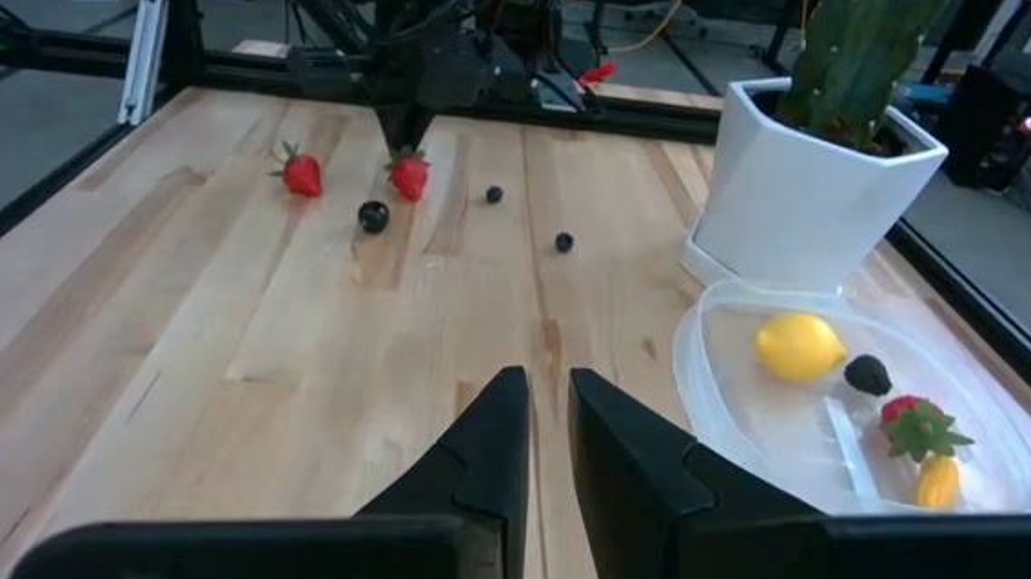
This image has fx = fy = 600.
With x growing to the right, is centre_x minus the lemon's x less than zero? yes
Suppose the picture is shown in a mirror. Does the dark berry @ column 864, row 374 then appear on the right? no
